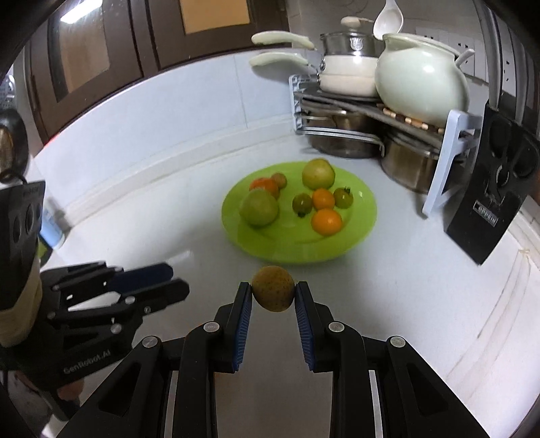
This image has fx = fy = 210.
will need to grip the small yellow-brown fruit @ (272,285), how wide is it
2.4 centimetres
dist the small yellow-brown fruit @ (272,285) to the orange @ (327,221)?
14.7 centimetres
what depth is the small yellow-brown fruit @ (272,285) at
11.2 centimetres
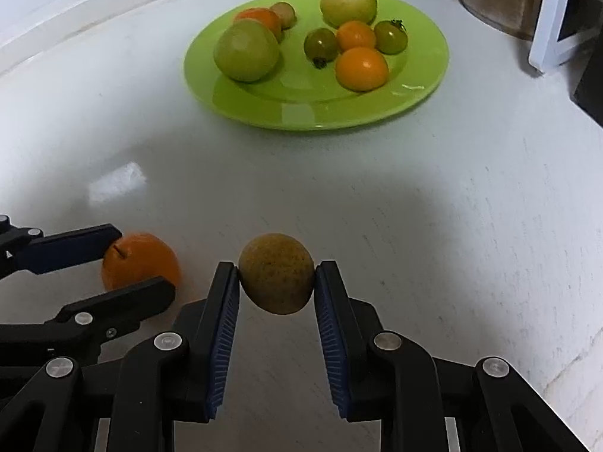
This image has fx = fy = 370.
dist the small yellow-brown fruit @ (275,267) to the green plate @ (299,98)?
17.4 centimetres
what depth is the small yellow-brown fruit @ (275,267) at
11.2 centimetres
